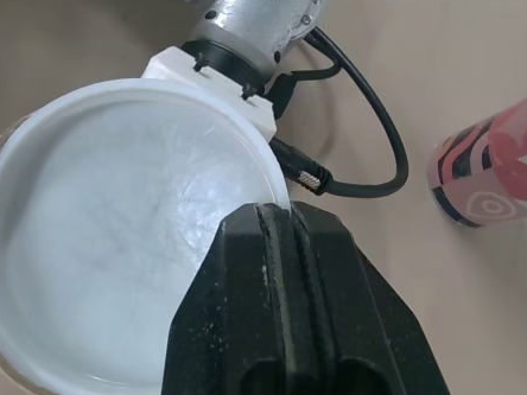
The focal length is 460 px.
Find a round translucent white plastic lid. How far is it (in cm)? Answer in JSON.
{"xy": [100, 203], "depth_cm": 10.8}
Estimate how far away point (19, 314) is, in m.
0.098
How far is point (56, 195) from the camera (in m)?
0.107
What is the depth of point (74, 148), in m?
0.107
